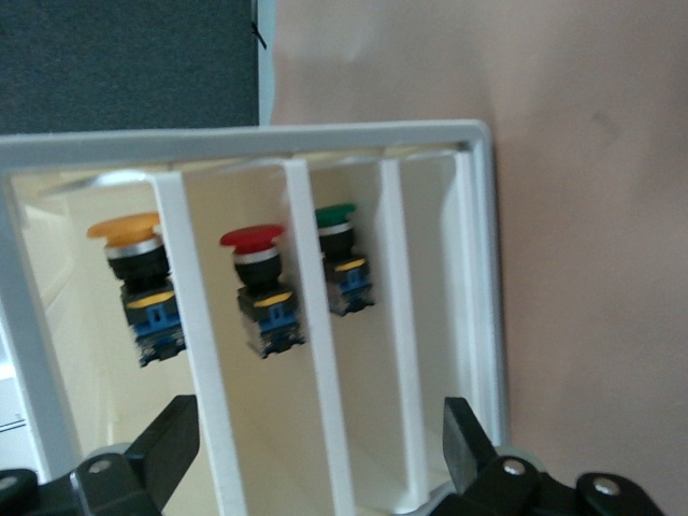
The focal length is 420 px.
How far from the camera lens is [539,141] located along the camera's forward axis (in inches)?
10.57

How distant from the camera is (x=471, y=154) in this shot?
29.4 centimetres

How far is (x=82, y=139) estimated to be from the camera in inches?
6.79

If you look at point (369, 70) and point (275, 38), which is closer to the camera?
point (369, 70)

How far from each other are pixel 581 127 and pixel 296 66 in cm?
41.0

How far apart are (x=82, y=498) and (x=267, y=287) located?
0.537 ft

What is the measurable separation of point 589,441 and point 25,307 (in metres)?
0.325

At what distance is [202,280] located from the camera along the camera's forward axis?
194 mm

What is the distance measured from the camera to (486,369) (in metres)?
0.323

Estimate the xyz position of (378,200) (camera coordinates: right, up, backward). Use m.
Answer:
(0.021, 0.041, -0.274)

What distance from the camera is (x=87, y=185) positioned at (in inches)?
7.40

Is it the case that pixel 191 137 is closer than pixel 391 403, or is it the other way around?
pixel 191 137

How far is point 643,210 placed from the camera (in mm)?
223

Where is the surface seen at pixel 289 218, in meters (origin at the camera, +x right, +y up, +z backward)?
(-0.032, 0.024, -0.230)

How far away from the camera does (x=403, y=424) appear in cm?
29.8

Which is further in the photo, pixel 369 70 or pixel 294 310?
pixel 369 70

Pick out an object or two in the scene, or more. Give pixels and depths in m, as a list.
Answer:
- orange-capped button (139, 284): 0.219 m

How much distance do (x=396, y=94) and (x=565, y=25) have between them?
6.48 inches
